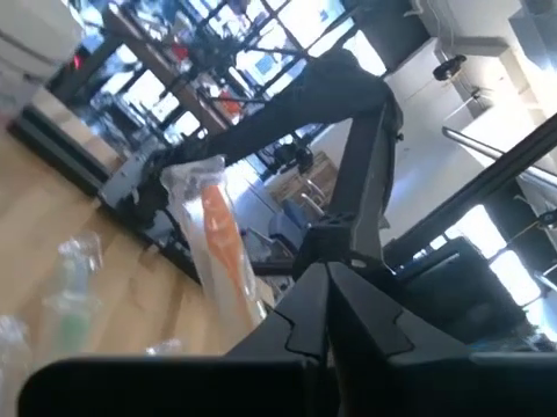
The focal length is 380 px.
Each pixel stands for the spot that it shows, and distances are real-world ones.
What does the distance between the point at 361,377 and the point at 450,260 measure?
209 mm

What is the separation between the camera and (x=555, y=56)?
254.2cm

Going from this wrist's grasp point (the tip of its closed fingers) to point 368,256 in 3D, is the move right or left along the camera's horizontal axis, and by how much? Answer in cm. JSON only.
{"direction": "right", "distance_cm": 6.0}

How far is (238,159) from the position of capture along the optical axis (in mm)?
528

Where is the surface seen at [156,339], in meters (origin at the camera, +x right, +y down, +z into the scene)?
(-0.151, 0.163, 0.470)

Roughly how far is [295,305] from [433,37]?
5173 millimetres

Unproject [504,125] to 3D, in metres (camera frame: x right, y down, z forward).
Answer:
(2.668, -0.982, 4.312)

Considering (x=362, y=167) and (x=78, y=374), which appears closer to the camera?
(x=78, y=374)

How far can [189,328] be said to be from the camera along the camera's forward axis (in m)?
0.541

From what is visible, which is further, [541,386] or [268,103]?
[268,103]

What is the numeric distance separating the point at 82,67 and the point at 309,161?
1.139 m

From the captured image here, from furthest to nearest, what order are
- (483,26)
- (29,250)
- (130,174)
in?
(483,26) → (130,174) → (29,250)

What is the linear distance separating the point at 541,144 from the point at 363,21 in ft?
14.331

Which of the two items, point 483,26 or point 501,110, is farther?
point 501,110

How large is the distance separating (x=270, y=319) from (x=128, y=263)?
50.9 centimetres

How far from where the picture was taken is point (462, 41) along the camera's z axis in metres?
4.152

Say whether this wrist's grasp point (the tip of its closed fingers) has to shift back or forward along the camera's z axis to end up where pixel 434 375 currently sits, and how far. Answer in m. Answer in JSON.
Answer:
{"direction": "back", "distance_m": 0.066}

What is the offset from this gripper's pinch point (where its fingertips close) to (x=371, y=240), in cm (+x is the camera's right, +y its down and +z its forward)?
(6.9, 0.9, 22.6)

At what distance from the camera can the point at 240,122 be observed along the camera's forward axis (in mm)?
508

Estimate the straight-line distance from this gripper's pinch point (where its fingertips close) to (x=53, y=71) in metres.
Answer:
0.351

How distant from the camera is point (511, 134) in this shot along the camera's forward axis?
4.221 m

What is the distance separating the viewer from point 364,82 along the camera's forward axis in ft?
1.300

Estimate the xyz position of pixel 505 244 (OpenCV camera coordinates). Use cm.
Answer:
(312.8, 50.3, 501.7)

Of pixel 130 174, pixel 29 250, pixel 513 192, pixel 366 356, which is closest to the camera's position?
pixel 366 356

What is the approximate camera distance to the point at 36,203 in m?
0.469

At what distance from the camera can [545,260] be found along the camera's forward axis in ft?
16.360

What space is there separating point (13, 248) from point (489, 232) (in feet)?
18.437
